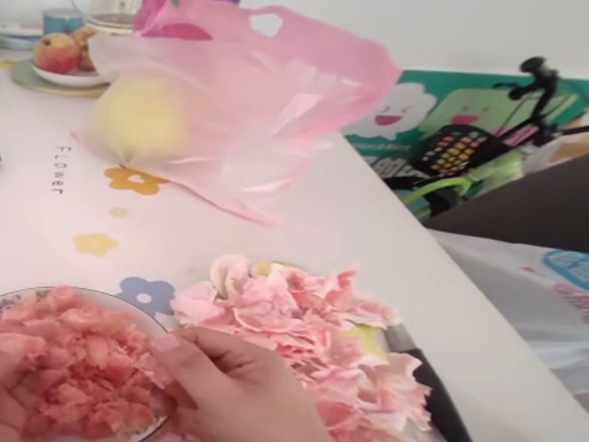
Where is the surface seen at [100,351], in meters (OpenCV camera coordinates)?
(-0.125, 0.122, 0.283)

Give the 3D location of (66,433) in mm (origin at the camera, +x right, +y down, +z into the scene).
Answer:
(-138, 195, 240)

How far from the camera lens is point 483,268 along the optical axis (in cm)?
87.0

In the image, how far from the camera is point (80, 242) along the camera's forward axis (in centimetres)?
45.6

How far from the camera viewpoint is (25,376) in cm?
20.9

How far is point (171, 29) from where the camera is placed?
2.176 feet

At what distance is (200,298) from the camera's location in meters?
0.401

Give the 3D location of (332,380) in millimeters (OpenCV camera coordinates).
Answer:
(38, 170, 379)

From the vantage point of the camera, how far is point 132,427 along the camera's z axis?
26.3cm

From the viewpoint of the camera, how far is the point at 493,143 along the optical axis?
162.1 cm

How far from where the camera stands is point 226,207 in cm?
58.3

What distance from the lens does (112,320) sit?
1.029ft
